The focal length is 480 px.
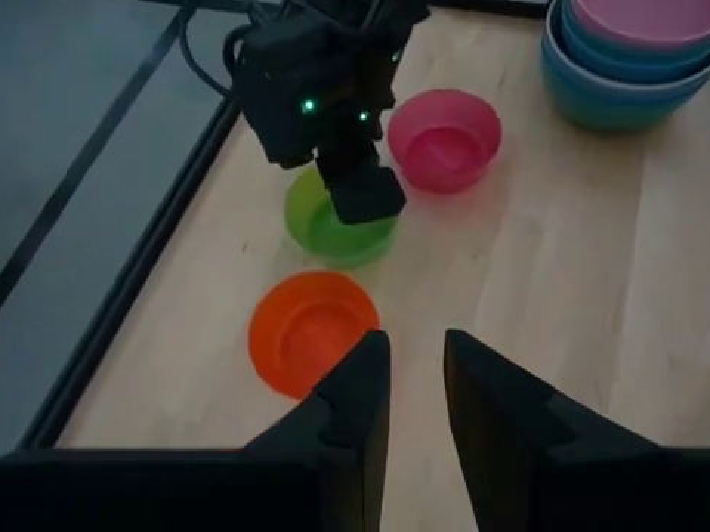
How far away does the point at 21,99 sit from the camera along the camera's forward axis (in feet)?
5.908

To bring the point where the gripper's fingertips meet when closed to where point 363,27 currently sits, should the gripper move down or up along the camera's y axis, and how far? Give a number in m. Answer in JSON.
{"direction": "up", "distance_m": 0.178}

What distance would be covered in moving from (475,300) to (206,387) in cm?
27.2

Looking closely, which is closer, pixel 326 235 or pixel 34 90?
pixel 326 235

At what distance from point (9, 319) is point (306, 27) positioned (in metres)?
1.482

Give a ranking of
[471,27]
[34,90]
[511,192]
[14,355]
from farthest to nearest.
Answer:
[34,90] → [14,355] → [471,27] → [511,192]

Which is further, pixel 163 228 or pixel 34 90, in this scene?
pixel 34 90

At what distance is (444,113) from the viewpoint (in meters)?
0.540

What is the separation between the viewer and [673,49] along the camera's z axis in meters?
0.402

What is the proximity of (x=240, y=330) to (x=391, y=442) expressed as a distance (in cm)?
18.5

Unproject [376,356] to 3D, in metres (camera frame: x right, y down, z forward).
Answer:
(0.004, 0.017, 0.090)

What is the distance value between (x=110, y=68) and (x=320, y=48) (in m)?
1.829

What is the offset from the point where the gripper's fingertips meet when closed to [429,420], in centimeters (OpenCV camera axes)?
(5.1, 11.7, 31.1)

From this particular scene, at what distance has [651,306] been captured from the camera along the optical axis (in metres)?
0.431

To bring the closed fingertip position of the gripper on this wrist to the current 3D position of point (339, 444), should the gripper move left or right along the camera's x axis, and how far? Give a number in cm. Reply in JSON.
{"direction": "left", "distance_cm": 1.7}

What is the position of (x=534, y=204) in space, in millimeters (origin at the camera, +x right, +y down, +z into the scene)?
(189, -64, 494)

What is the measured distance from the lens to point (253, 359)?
16.69 inches

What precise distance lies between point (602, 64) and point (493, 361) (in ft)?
1.498

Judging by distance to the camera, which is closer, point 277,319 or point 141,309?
point 277,319

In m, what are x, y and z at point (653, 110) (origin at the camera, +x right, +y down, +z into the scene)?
(0.287, -0.150, 0.445)

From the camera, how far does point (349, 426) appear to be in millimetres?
64

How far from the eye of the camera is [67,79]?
5.953 feet

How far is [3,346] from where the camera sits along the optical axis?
1.367 m

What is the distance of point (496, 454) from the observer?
73 mm

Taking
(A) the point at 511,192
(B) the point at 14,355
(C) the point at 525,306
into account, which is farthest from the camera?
(B) the point at 14,355

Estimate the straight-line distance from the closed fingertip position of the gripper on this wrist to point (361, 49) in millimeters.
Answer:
277

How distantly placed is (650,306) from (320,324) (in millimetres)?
312
